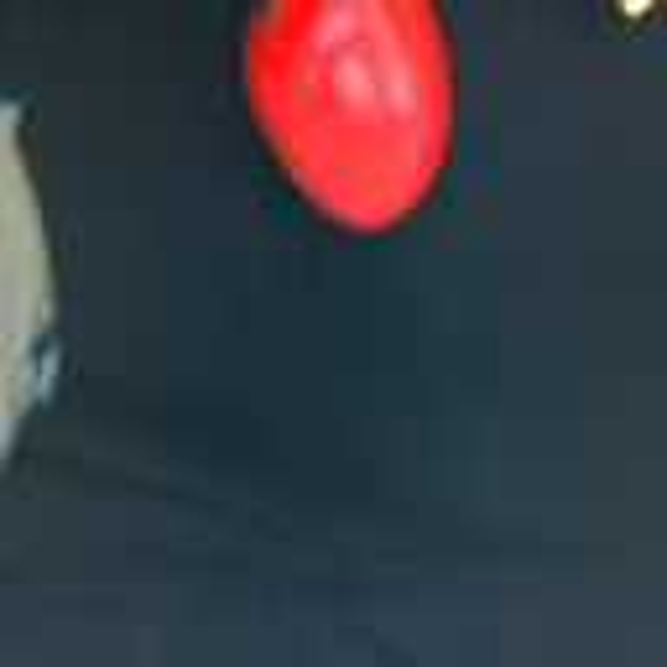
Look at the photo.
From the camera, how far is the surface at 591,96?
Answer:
roughly 18.5 cm
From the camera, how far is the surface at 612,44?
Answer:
roughly 17.9 cm
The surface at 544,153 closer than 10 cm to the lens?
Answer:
nope
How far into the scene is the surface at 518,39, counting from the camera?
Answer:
roughly 17.9 cm
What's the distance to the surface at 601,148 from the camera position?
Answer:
roughly 19.1 cm
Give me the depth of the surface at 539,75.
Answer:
roughly 18.3 cm
